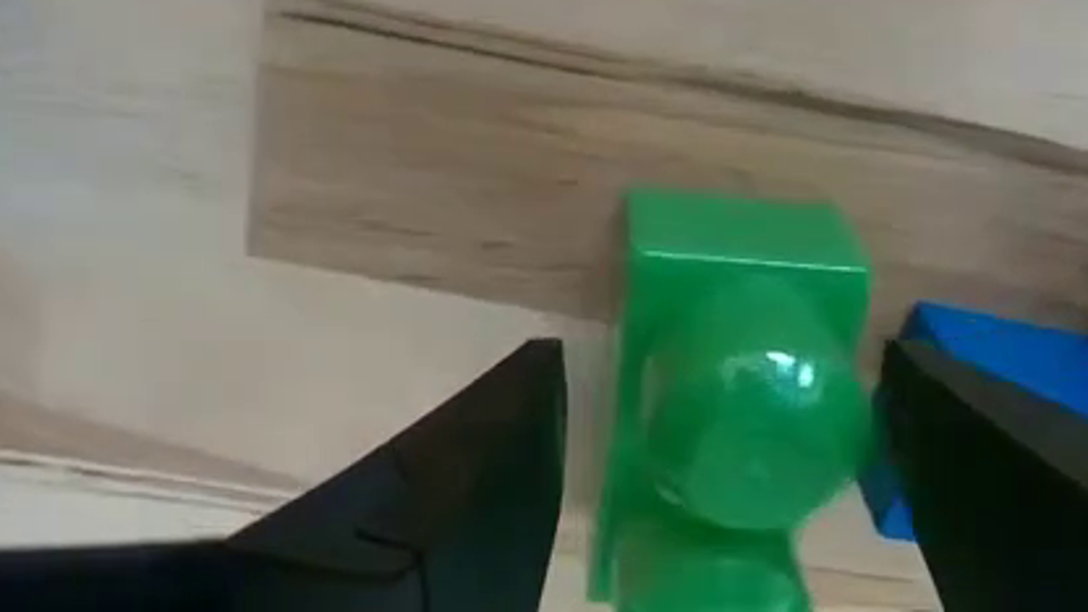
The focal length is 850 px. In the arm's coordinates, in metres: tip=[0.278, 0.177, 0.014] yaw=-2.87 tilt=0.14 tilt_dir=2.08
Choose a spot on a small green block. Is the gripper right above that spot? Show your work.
Small green block: at (733, 419)
Where the gripper would land: (738, 372)
Offset right in the image ≈ -0.003 m
Offset up in the image ≈ 0.004 m
Image right, in the arm's axes = (cos(yaw), sin(yaw)) = (cos(-2.87), sin(-2.87)) = (-0.963, -0.268)
Image up, in the arm's axes = (-sin(yaw), cos(yaw)) = (0.268, -0.963)
Move = offset right · image right + offset up · image up = -0.003 · (-0.963, -0.268) + 0.004 · (0.268, -0.963) = (0.004, -0.003) m
Goal = tip + move = (0.278, 0.177) + (0.004, -0.003) = (0.282, 0.174) m
Length of the move = √(0.004² + (-0.003)²) = 0.005 m
Lined up (within 0.02 m)? 0.005 < 0.02, so yes
